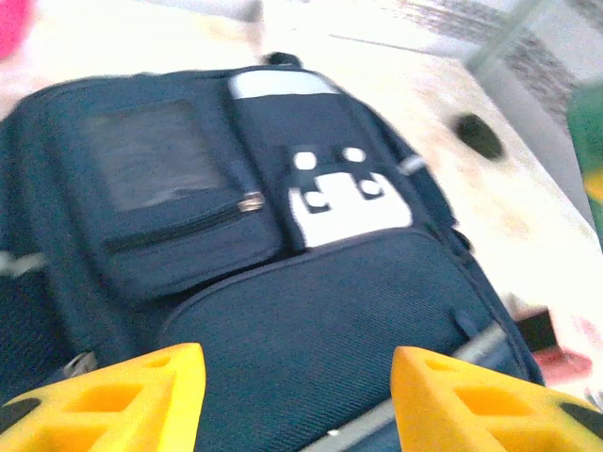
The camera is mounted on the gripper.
The camera depth at the student bag at (311, 321) is 9 inches.
The camera depth at point (261, 130) is 12 inches.
The camera depth at point (542, 114) is 28 inches.
The camera depth at point (69, 346) is 8 inches.
The camera depth at point (595, 174) is 13 inches.
The camera depth at point (278, 258) is 10 inches.
The distance between the camera and point (157, 181) comes out to 10 inches.
